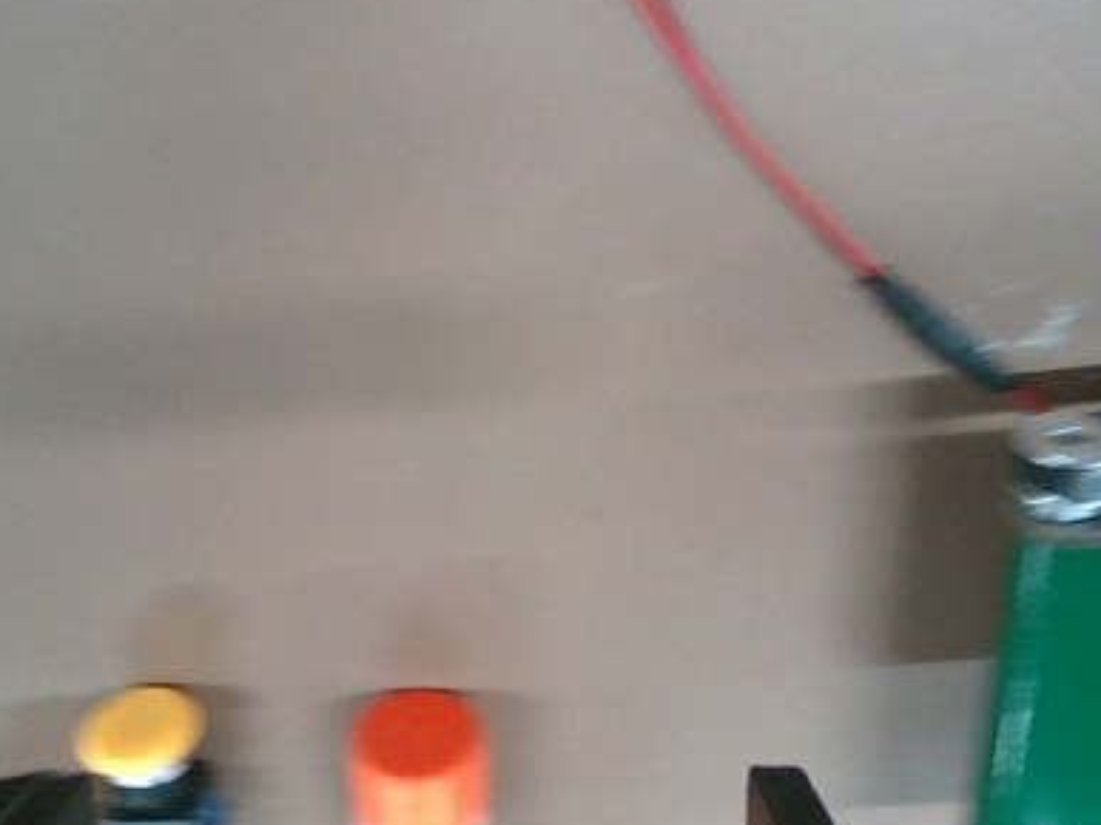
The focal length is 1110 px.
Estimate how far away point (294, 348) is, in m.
0.343
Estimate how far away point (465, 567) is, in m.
0.380
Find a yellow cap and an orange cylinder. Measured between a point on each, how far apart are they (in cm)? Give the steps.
Yellow cap: at (137, 738), depth ≈ 38.3 cm
Orange cylinder: at (416, 738), depth ≈ 38.2 cm
Offset across the image ≈ 9.7 cm
Depth offset = 38.3 - 38.2 = 0.1 cm
Straight-line distance = √(offset across the image² + depth offset²) = √(9.7² + 0.1²) = 9.7 cm
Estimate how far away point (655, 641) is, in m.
0.395
